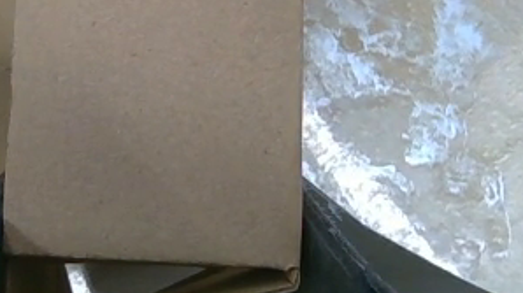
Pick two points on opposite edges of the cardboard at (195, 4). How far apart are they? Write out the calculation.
Actual size ≈ 4.8 cm
Edges: (19, 2), (301, 6)
Apparent size = √((301 - 19)² + (6 - 2)²) = 282 px
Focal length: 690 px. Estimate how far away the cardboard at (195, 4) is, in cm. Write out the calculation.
Depth = focal length · actual size / apparent size = 690 · 4.8 / 282 = 11.7 cm
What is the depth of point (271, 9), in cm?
11.5
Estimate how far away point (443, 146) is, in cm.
20.5
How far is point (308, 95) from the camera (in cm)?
21.1
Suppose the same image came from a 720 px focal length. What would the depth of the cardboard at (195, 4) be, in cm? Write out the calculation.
Depth = focal length · actual size / apparent size = 720 · 4.8 / 282 = 12.3 cm
